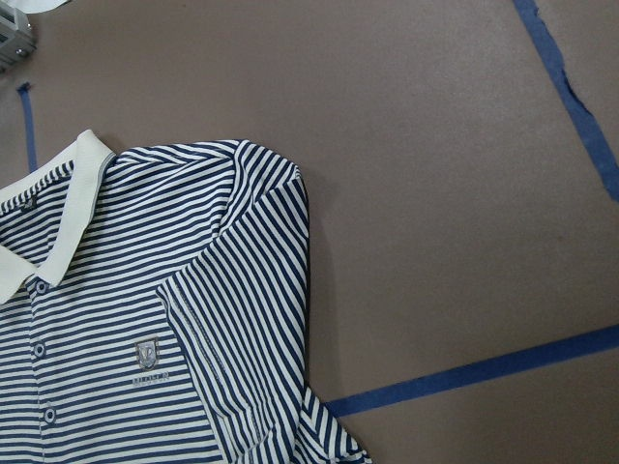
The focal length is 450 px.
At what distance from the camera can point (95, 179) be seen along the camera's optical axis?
343mm

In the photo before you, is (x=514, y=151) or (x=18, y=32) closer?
(x=514, y=151)

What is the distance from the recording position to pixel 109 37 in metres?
0.39

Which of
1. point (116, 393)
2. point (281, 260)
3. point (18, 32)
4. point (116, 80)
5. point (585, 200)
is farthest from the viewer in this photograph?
point (18, 32)

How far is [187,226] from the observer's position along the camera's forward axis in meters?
0.32

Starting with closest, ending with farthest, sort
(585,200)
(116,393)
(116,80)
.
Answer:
1. (585,200)
2. (116,393)
3. (116,80)

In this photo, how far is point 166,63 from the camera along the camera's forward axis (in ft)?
1.17

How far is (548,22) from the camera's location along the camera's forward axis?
25.1cm

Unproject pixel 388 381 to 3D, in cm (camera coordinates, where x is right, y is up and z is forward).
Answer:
(4.3, -8.5, 25.1)

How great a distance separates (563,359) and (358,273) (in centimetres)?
11.4

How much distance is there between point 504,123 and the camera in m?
0.25

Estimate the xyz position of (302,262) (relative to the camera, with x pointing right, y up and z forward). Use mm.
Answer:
(-5, -20, 276)

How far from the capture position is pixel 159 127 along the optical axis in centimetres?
35.0

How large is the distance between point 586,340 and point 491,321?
0.143 feet

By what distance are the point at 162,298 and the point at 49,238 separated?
127mm

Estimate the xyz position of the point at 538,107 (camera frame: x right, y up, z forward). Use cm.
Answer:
(12.5, 6.7, 24.5)

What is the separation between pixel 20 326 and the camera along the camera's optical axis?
1.203ft

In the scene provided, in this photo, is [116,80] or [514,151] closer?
[514,151]

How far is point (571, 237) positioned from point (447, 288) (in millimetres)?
67

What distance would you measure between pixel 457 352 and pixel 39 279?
321 mm

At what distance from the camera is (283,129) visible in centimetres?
30.6

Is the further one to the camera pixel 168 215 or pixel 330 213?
pixel 168 215

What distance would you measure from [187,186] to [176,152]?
3.0 centimetres
